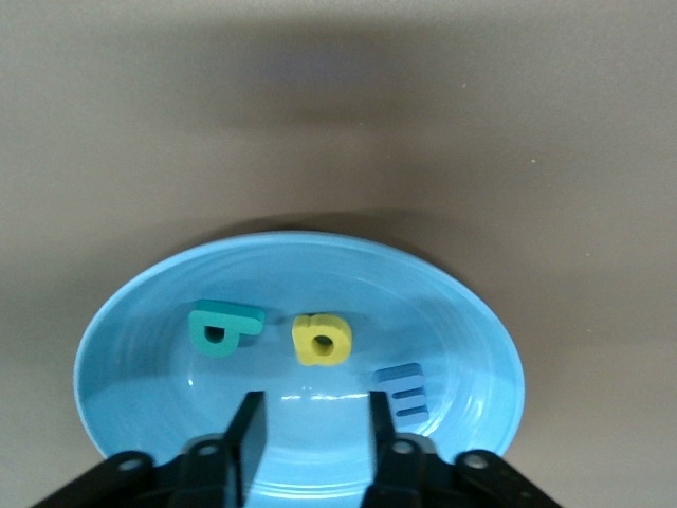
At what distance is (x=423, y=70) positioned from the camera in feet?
0.44

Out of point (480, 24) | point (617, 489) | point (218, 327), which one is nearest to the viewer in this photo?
point (480, 24)

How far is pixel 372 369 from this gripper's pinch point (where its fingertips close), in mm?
41

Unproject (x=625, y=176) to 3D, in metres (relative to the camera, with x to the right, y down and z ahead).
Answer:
(0.107, -0.031, 0.153)

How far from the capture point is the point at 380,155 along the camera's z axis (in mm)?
148

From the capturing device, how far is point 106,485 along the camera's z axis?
0.10 m

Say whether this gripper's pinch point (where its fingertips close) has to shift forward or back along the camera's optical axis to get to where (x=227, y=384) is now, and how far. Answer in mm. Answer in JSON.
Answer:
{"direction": "forward", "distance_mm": 33}

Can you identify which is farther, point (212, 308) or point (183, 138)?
point (212, 308)

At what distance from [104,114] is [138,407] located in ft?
0.43

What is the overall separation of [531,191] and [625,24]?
0.06 metres

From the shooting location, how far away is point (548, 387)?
0.21 m

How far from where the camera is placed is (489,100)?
5.46 inches

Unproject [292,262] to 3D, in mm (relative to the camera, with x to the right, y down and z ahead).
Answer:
(-19, 2, 160)

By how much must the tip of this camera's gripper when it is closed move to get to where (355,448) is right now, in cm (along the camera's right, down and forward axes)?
(1.8, 4.2, 5.9)

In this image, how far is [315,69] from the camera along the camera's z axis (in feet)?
0.44

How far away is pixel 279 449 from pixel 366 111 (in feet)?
0.59

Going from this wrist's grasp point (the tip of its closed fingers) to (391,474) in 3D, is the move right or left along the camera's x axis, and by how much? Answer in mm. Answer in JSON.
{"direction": "right", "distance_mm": 23}

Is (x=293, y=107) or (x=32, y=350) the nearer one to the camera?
(x=293, y=107)

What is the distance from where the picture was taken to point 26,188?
15.3cm

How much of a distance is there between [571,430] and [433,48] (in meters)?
0.21

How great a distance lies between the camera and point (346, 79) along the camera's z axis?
13.5 centimetres

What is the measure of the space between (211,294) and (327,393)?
0.253ft

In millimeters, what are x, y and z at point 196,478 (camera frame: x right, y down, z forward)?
(-35, 53, 98)

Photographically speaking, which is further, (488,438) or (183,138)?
(488,438)

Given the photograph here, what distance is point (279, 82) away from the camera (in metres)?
0.14

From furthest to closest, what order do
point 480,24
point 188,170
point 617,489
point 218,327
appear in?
point 617,489
point 218,327
point 188,170
point 480,24

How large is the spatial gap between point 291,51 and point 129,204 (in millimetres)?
84
